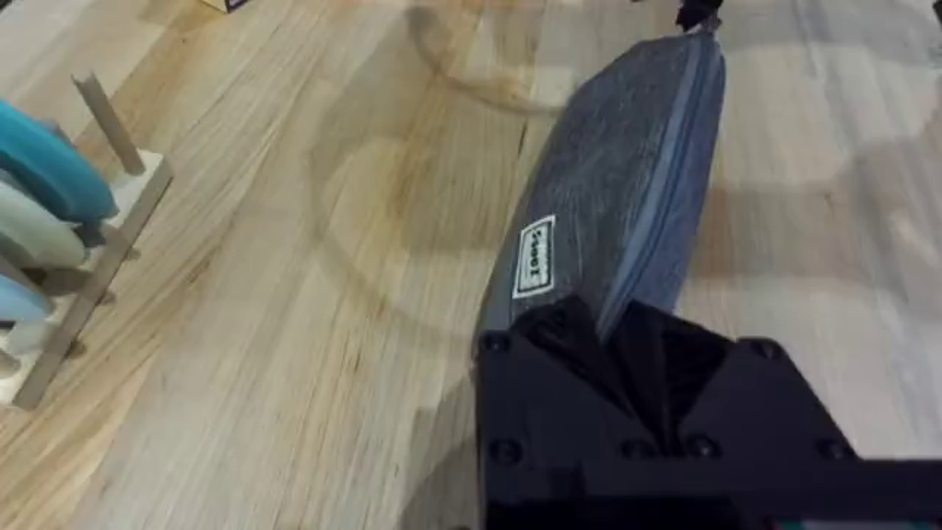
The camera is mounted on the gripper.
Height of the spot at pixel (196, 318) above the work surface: 0.000 m
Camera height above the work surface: 0.236 m
